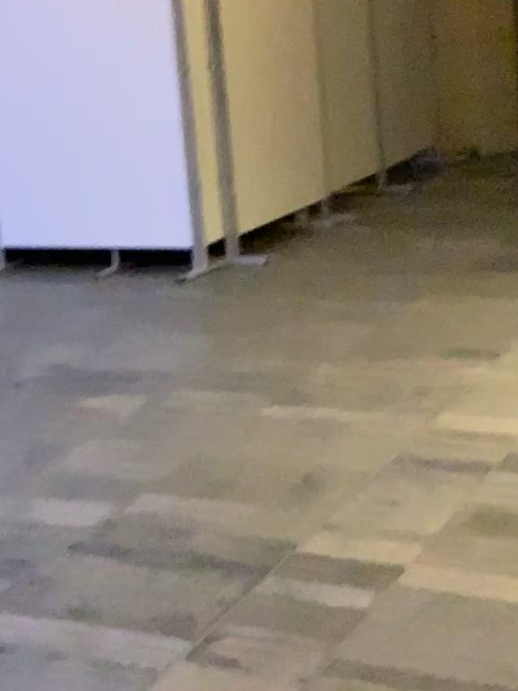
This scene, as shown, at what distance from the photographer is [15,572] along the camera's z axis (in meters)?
3.73

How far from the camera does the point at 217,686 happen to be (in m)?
3.06

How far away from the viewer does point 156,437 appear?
4713 millimetres

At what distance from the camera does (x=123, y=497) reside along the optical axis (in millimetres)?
4211

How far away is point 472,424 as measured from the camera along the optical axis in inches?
181

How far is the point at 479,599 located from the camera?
134 inches
